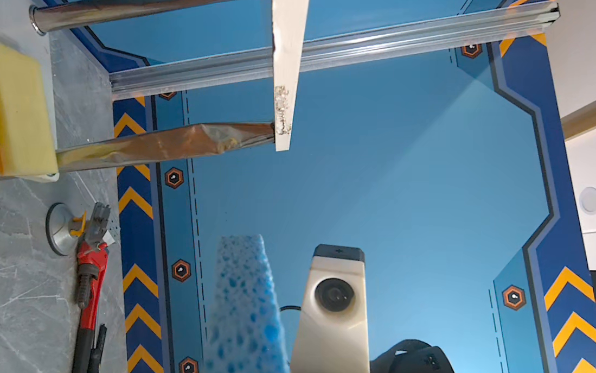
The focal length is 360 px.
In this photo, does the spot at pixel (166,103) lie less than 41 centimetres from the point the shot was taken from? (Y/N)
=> N.
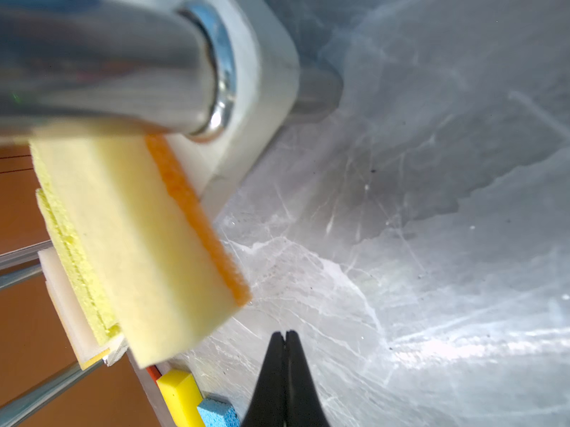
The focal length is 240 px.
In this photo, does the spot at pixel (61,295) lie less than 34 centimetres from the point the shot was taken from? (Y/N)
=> Y.
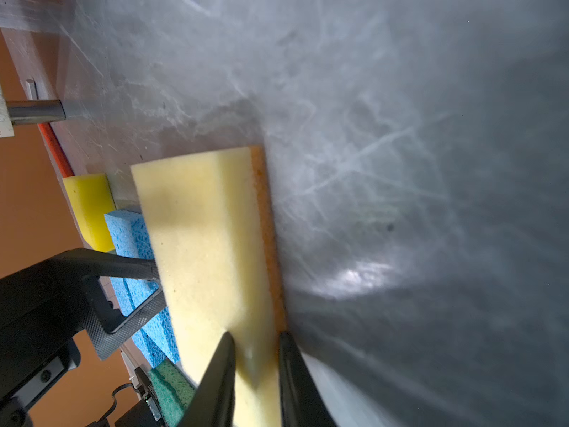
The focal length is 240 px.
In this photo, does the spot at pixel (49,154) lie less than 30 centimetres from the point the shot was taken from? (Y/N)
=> N.
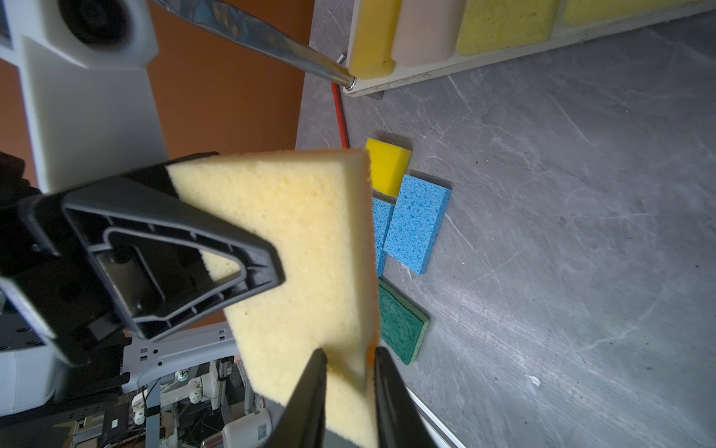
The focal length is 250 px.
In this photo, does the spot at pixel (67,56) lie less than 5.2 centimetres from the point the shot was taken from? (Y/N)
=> N.
